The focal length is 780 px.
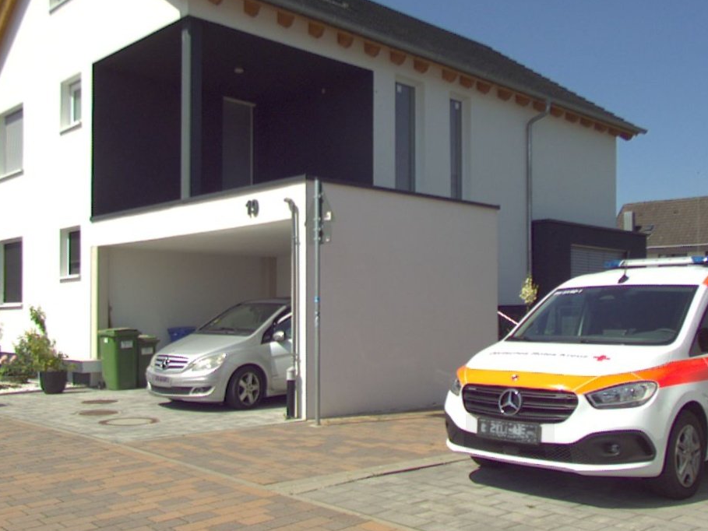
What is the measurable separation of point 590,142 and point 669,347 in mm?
16127

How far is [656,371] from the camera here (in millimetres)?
5570

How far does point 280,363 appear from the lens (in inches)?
431

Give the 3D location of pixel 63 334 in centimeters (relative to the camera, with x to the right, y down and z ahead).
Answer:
(-566, 130, 1478)

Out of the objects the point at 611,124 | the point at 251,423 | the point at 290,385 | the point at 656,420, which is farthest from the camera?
the point at 611,124

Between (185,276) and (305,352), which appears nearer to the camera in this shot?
(305,352)

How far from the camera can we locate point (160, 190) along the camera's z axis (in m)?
15.3

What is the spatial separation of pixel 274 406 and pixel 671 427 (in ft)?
22.8

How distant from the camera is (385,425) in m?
9.73

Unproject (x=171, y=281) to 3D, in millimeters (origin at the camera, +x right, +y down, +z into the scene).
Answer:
(-3653, 305, 15307)

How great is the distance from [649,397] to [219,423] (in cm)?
571

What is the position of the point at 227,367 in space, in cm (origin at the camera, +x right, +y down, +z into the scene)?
(-172, 135, 1039)

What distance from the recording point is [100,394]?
43.9ft

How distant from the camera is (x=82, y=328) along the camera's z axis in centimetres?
1420

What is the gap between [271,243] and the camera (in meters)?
13.1

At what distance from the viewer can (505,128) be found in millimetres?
18240

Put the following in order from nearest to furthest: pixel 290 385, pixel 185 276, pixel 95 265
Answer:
1. pixel 290 385
2. pixel 95 265
3. pixel 185 276

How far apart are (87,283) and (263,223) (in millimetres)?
5252

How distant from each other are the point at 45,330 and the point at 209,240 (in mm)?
5150

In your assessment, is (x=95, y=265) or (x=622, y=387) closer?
(x=622, y=387)

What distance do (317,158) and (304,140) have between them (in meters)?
0.59

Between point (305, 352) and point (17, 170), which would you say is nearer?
point (305, 352)

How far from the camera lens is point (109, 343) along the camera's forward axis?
13439 mm
